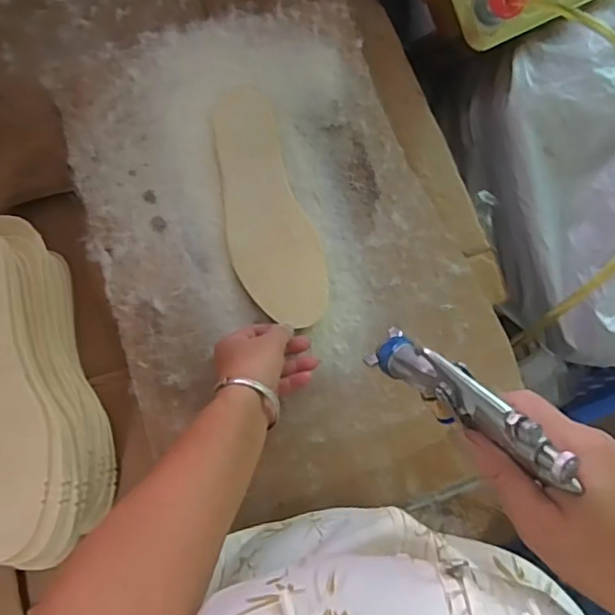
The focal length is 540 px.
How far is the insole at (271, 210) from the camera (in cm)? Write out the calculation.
Edge pixels: (221, 96), (305, 329)
Actual size ≈ 26.6 cm
Size in pixels = √((305 - 221)² + (329 - 96)²) = 248 px
Distance from the camera = focal length · actual size / size in pixels = 540 · 26.6 / 248 = 57.9 cm
